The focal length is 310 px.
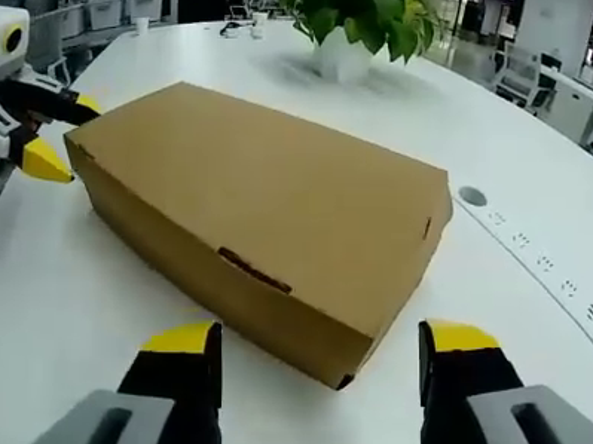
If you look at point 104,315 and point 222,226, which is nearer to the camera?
point 222,226

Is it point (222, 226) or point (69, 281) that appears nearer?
point (222, 226)

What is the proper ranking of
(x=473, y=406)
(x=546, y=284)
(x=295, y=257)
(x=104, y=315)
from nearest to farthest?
(x=473, y=406), (x=295, y=257), (x=104, y=315), (x=546, y=284)

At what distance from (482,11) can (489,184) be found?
20.677ft

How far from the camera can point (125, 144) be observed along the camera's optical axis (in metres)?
0.210

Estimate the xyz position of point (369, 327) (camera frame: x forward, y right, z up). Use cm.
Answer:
(11.8, 2.8, -4.3)

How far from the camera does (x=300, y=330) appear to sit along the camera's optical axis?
146 mm

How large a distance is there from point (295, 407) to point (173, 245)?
12.4 centimetres

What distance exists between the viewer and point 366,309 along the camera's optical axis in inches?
4.90

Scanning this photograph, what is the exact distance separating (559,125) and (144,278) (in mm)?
3105

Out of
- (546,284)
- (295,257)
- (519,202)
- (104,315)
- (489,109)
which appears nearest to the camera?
(295,257)

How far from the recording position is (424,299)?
23.7cm

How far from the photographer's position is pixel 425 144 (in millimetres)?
446

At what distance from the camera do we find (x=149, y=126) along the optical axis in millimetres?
233

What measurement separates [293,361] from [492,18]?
655.4 centimetres

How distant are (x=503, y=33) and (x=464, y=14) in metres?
0.883

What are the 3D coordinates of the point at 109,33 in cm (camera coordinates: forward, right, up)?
(167.0, -140.4, 130.9)

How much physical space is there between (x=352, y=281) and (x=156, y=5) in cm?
248.6

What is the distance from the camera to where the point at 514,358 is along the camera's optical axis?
18.9 centimetres

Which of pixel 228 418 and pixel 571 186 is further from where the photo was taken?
pixel 571 186

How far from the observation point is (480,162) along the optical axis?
0.421 metres

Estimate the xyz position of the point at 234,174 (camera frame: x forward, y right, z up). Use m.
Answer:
(0.188, -0.038, 0.029)

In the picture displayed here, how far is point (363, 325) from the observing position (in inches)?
4.69
